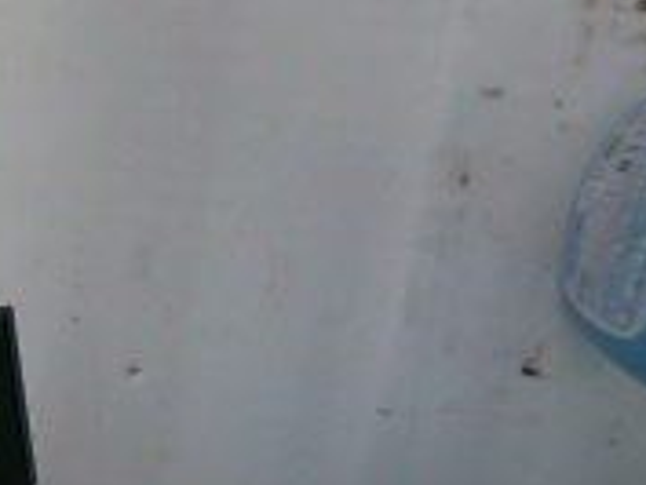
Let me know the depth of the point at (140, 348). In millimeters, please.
314 millimeters

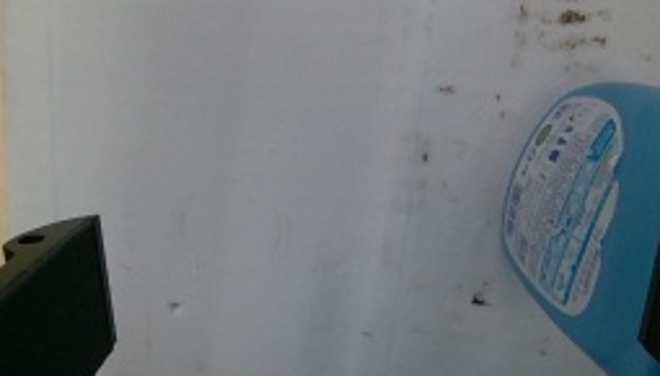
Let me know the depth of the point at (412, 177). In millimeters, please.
268 millimeters

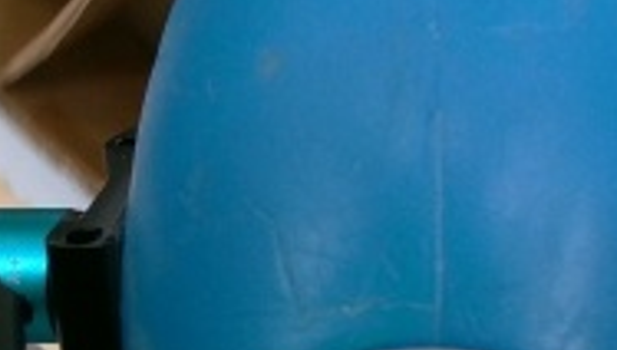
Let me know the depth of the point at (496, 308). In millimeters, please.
65 millimeters

